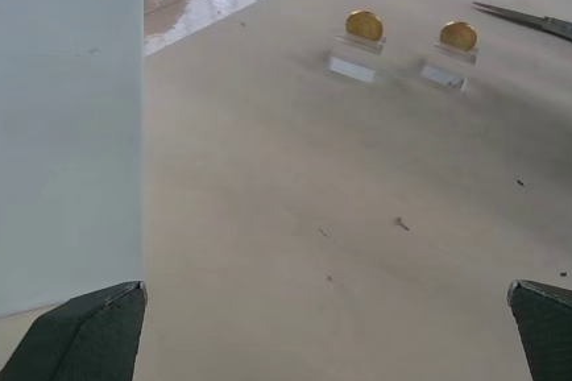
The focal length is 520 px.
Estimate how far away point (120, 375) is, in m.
0.088
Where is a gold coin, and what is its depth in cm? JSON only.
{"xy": [364, 24], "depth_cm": 30.8}
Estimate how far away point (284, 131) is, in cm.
25.1
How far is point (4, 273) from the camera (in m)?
0.135
